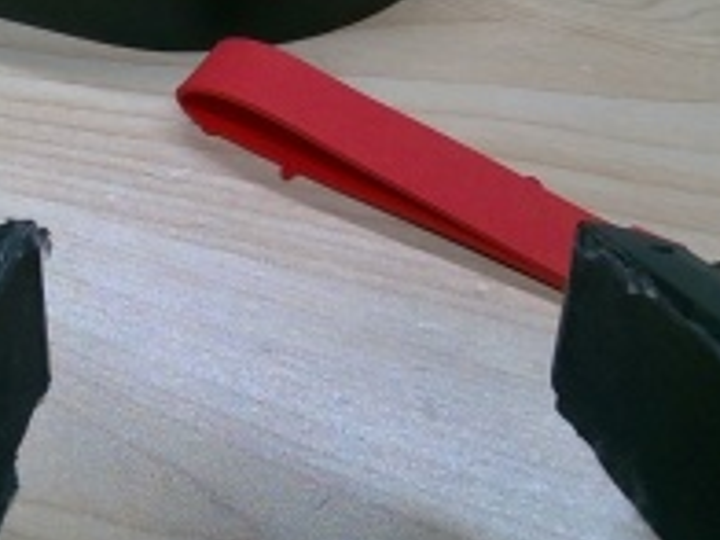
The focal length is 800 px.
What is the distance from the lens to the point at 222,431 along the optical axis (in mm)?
131

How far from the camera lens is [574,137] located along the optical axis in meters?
0.18

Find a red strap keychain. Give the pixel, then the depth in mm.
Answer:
(380, 156), 155 mm

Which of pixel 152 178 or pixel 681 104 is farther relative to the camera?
pixel 681 104

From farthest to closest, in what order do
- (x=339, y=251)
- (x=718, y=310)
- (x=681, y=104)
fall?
(x=681, y=104) > (x=339, y=251) > (x=718, y=310)

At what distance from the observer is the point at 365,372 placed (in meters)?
0.14

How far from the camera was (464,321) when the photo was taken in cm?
14.8

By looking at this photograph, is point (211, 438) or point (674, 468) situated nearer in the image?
point (674, 468)

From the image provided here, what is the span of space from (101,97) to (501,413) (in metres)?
0.11

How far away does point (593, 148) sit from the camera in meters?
0.17

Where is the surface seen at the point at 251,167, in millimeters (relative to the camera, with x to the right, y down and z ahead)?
(-23, -21, 163)

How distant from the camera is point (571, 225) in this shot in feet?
0.51

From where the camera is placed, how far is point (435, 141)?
159 millimetres

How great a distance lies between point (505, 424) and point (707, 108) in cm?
9.2

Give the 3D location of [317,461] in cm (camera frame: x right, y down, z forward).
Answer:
(-0.7, 3.1, 13.0)

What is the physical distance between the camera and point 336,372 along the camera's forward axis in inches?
5.49

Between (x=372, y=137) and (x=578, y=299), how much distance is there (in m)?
0.07
